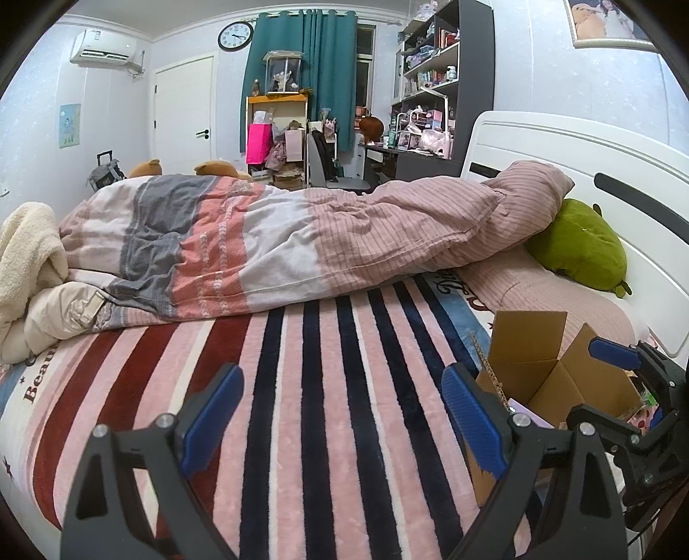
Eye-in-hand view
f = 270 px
Q1. What's the camera depth reading for the striped blanket @ 327,431?
(A) 30.9 centimetres (B) 16.6 centimetres
A1. A

Q2. What's the spatial distance between the spot at 528,337 and the striped blanket @ 327,431?
(A) 59.8 centimetres (B) 28.4 centimetres (C) 13.5 centimetres
A2. B

Q3. Give me the range from the camera to the spot at 528,337.
(A) 26.9 centimetres (B) 6.9 centimetres (C) 13.6 centimetres (D) 53.3 centimetres
A3. A

Q4. Of the spot at 248,427 and the spot at 232,269, which one is farther from the camera?
(A) the spot at 248,427 (B) the spot at 232,269
A4. B

